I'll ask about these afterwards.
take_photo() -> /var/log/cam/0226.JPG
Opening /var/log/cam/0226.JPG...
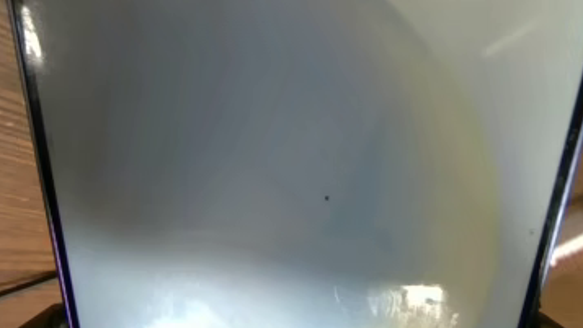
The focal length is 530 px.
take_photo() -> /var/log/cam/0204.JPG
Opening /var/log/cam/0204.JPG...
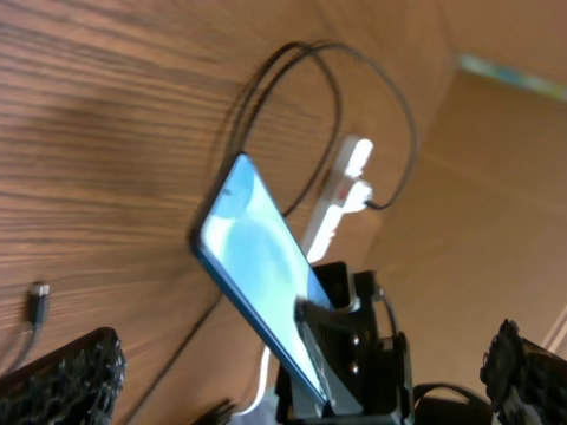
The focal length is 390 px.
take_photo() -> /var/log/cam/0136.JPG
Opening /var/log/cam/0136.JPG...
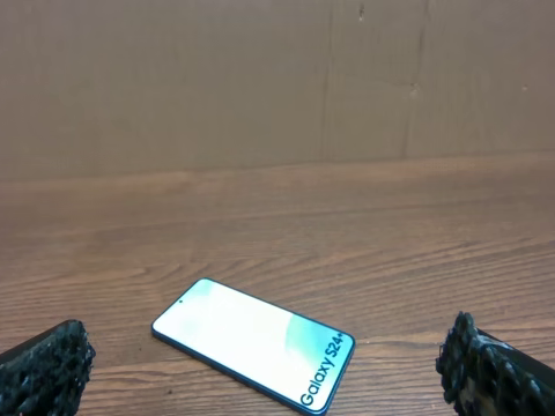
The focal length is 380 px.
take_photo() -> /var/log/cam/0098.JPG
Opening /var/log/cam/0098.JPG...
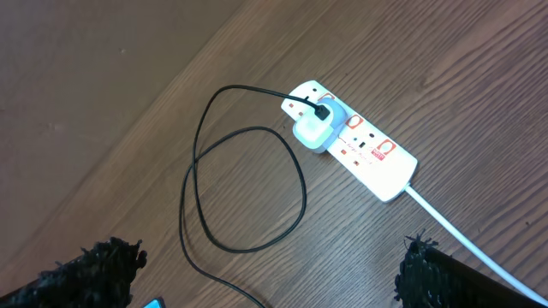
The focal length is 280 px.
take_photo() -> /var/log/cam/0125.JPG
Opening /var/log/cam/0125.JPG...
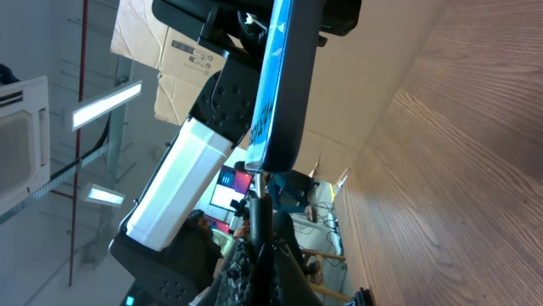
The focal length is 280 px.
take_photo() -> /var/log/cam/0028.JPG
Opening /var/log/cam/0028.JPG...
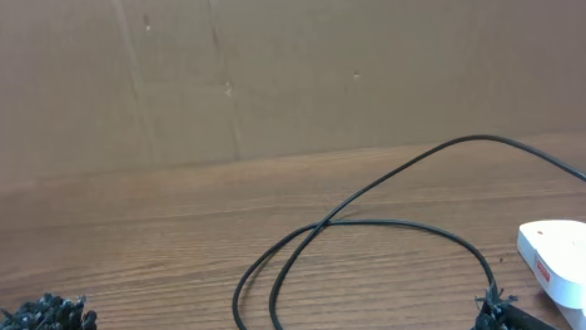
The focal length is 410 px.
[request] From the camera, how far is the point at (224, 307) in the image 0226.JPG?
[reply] Around 3.4 inches.
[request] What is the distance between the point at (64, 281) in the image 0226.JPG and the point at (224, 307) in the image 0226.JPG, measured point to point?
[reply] That's roughly 1.0 inches.
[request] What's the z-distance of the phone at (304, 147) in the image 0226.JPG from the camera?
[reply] Roughly 3.0 inches from the viewpoint.
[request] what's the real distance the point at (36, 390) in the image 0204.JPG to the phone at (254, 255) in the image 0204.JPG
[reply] Straight line: 5.4 inches.
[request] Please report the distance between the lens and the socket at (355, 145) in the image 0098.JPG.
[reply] 14.2 inches.
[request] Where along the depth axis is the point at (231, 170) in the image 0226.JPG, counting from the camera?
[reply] 3.1 inches or so.
